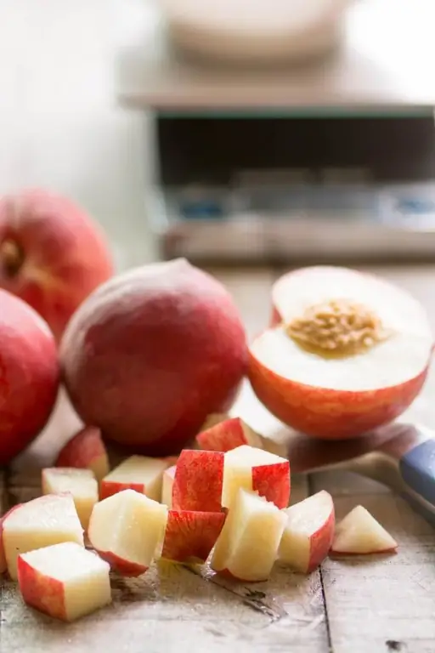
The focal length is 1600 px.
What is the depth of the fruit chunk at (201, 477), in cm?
55.8
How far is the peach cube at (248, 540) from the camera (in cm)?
54.6
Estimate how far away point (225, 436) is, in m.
0.59
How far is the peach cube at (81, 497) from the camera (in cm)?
58.1
